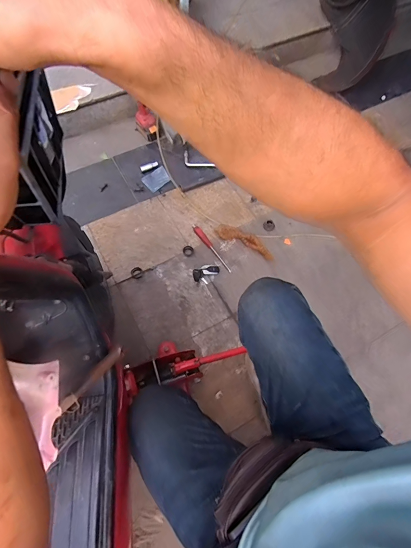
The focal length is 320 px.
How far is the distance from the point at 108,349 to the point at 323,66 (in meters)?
1.756

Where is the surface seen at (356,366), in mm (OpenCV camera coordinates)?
(485, 296, 1012)

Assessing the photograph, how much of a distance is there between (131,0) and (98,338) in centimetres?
51.8

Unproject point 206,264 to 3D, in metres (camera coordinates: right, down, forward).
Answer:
(0.004, -0.036, 1.155)

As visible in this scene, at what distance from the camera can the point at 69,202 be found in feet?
4.212

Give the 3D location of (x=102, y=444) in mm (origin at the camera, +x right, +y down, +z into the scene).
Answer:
(-187, 310, 575)

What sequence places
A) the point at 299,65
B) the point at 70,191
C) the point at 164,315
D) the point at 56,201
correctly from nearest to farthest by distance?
1. the point at 56,201
2. the point at 164,315
3. the point at 70,191
4. the point at 299,65

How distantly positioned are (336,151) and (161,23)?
13.6 centimetres

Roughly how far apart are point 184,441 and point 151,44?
64.2 centimetres

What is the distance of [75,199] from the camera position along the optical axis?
129.4 centimetres

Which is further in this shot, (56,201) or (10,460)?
(56,201)

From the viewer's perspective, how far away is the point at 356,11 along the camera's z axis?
1466 millimetres

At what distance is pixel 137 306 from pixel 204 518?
661 millimetres

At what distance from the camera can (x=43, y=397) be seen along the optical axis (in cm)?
48.6

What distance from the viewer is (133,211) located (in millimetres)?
1261

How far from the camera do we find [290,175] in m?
0.230

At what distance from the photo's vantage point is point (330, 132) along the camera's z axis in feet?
0.715

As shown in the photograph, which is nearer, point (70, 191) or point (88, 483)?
point (88, 483)

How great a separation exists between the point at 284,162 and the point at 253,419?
0.861 m

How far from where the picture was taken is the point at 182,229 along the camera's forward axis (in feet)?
4.019

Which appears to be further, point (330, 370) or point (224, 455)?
point (224, 455)

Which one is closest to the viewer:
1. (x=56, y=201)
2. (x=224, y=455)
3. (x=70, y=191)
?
(x=56, y=201)

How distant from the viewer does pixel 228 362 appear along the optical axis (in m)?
1.001
